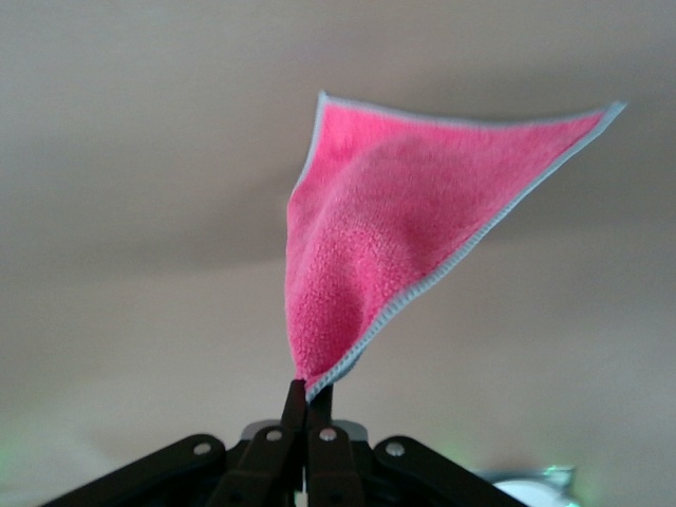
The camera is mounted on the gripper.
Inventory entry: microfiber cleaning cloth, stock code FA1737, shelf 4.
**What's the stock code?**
FA1737

**Estimate the true distance between the towel near (380, 233) and the point at (554, 307). In cm, please. Digits only.**
33.3

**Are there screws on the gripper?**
Yes, several round screw heads are visible on it.

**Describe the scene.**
A black gripper with visible screws pinches a fuzzy pink cloth with a light blue-grey edge by one corner. The cloth spreads upward and to the right against a plain, blurry pale background. Part of a bright, roundish object shows at the lower right.

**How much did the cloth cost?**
Can't tell from the photo.

